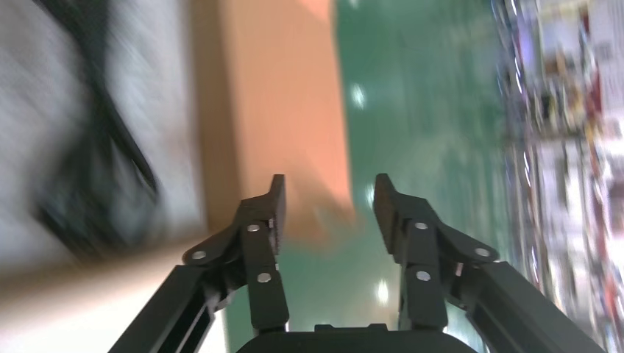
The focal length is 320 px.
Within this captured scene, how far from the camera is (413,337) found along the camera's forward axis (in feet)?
0.224

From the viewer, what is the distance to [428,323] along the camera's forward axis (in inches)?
3.00

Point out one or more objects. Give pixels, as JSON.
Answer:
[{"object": "cable", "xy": [96, 147]}, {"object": "orange lid", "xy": [279, 95]}]

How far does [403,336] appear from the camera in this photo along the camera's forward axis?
0.068m
